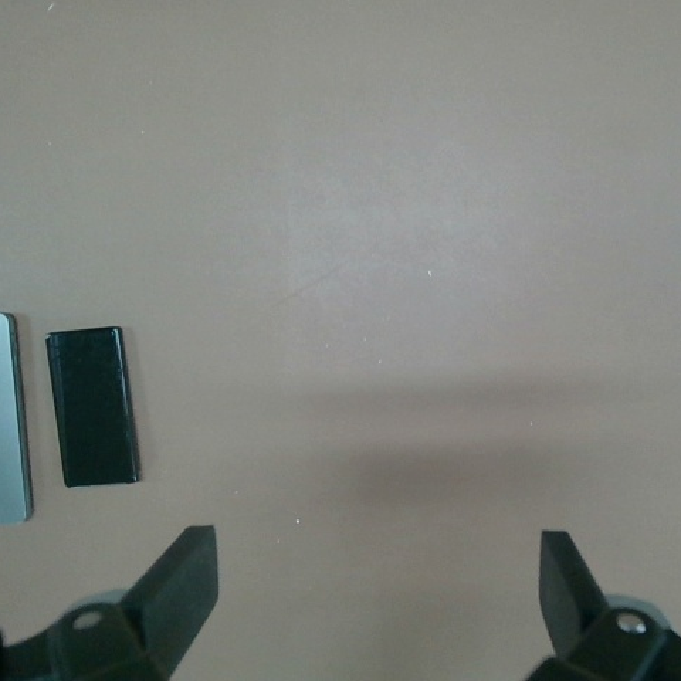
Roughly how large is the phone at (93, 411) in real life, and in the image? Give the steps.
Actual span ≈ 15.6 cm
Opposite edges: (83, 330), (103, 484)
Apparent span = √((103 − 83)² + (484 − 330)²) = 155 px
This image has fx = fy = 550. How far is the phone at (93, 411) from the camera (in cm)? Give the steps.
Distance from the camera = focal length × actual span / apparent span = 550 × 15.6 / 155 = 55.4 cm
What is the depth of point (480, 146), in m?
0.527
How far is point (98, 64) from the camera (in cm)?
51.6
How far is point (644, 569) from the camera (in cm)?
56.6
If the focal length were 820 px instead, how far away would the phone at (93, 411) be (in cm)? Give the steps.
Distance from the camera = focal length × actual span / apparent span = 820 × 15.6 / 155 = 82.5 cm
